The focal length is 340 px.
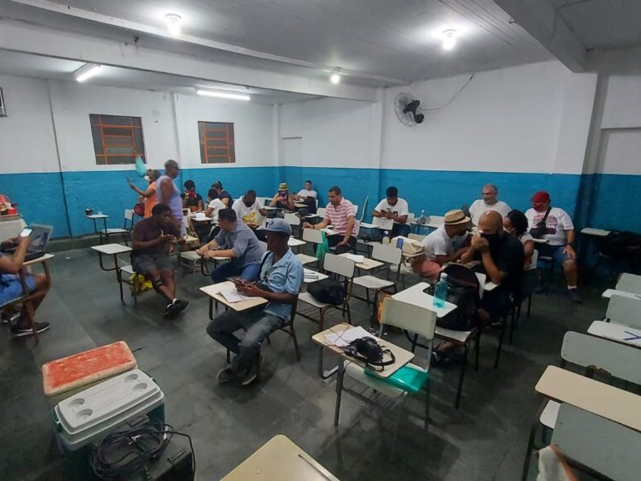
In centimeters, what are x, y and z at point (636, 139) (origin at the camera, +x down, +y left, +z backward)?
(-141, -438, -499)

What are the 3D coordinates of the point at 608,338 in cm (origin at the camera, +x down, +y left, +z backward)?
(67, -197, -244)

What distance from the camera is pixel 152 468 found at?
1533 mm

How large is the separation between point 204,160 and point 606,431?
8.85 m

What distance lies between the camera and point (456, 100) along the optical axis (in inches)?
252

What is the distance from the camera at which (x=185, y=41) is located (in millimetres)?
4022

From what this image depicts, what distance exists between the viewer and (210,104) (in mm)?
8568

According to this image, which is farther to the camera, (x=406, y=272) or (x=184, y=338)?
(x=406, y=272)

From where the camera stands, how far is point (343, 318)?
13.4 feet

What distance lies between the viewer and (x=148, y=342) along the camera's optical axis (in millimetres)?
3434

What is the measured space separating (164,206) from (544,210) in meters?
5.32

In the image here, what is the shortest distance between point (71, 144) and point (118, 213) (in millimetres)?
1634

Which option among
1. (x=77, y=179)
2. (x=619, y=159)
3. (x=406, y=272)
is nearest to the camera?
(x=406, y=272)

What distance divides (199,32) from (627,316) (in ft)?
16.2

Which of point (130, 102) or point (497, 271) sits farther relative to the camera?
point (130, 102)

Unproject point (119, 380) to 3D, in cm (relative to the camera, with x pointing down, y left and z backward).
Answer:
(79, 114, -188)

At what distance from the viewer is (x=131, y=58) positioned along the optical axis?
4239mm

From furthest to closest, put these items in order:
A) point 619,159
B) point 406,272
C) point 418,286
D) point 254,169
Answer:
point 254,169 → point 619,159 → point 406,272 → point 418,286

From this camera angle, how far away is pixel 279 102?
31.3 feet

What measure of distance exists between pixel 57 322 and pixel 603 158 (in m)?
7.62

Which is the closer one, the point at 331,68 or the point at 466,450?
the point at 466,450

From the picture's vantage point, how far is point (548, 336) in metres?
3.81

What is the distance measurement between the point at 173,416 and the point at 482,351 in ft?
9.49
